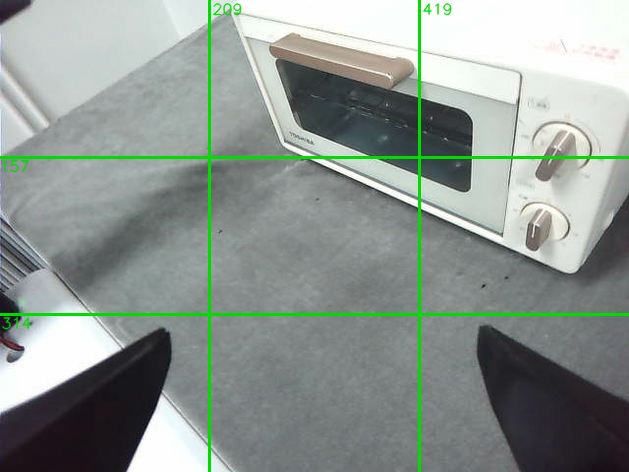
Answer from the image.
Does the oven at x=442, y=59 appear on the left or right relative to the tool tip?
Right
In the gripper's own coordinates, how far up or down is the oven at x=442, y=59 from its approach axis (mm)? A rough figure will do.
Up: 74mm
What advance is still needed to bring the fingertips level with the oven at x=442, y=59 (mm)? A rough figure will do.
227mm
